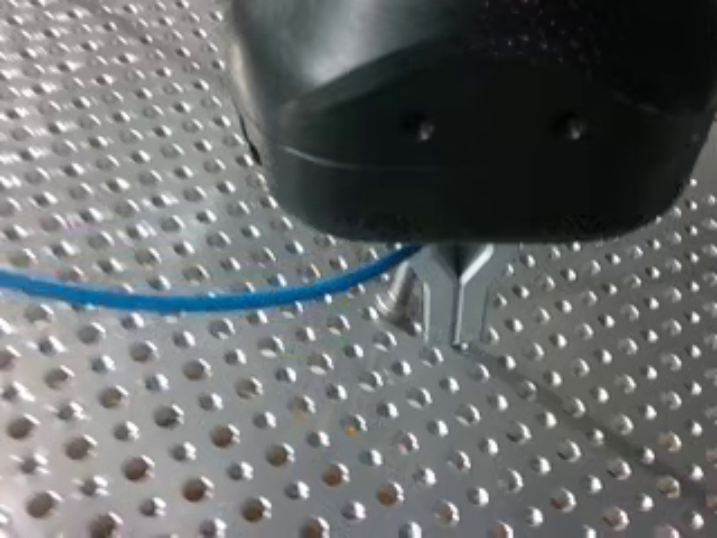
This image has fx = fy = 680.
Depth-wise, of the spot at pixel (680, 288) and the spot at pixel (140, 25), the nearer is the spot at pixel (680, 288).
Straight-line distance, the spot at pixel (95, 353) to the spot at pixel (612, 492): 193mm.
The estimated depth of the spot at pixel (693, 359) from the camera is 289mm.
